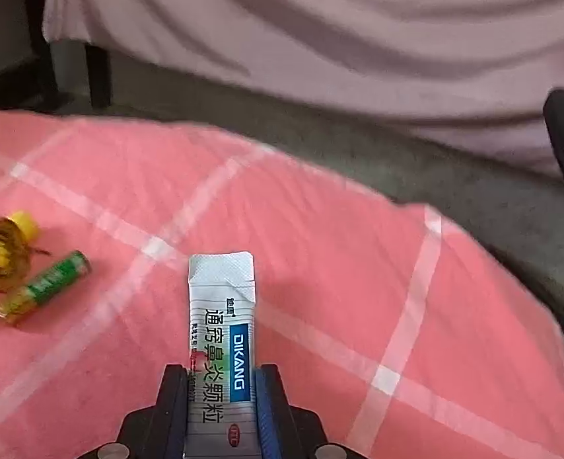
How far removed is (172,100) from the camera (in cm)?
115.4

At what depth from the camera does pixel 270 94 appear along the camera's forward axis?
3.036 ft

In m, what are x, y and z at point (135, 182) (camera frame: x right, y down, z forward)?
(-0.072, -0.024, 0.191)

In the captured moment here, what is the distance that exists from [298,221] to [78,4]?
1054 mm

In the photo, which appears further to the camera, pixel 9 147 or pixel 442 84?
pixel 442 84

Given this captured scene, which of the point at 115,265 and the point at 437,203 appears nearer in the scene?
the point at 115,265

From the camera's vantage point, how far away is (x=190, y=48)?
0.908 metres

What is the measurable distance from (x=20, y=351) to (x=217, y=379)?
0.071m

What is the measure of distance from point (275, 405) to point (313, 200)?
0.124 meters

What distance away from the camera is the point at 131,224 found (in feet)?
0.562

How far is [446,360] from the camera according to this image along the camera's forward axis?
149mm

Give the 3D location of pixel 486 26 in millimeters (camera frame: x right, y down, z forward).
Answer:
(422, -408, 668)

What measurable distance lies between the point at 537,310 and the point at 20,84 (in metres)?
1.523

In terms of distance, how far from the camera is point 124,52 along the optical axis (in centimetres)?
95.5

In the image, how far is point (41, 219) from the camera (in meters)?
0.164

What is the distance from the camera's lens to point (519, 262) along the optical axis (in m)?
0.986

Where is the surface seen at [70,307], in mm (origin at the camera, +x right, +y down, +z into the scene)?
(-78, 28, 135)

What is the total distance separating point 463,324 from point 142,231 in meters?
0.147

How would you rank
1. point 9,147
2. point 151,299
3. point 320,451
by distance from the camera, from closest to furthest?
point 320,451 → point 151,299 → point 9,147

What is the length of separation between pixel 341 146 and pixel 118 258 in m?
0.955

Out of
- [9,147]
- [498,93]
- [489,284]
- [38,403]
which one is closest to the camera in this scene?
[38,403]

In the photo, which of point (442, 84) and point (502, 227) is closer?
point (442, 84)

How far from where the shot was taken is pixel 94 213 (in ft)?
0.566
